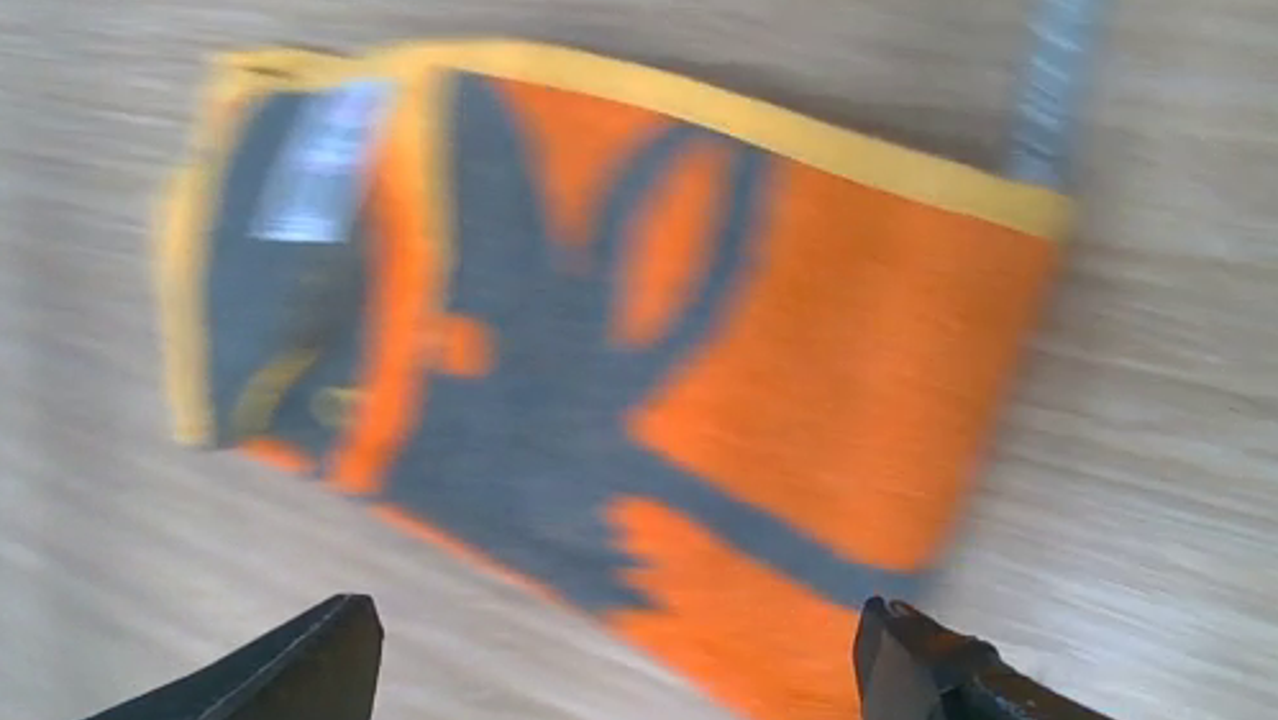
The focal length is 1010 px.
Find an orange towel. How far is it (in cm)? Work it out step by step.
Location: (641, 334)
Edge pixels: (479, 561), (672, 75)
Span in pixels = √((672 − 479)² + (561 − 75)²) = 523 px
True span ≈ 14.3 cm
Distance from the camera = focal length × true span ÷ span in pixels = 1010 × 14.3 ÷ 523 = 27.6 cm
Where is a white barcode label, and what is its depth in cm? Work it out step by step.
Location: (316, 183)
Edge pixels: (297, 238), (352, 84)
Span in pixels = √((352 − 297)² + (238 − 84)²) = 164 px
True span ≈ 4.5 cm
Distance from the camera = focal length × true span ÷ span in pixels = 1010 × 4.5 ÷ 164 = 27.7 cm
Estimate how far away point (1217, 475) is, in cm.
20.1
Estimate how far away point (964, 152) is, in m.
0.213
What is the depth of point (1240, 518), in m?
0.200
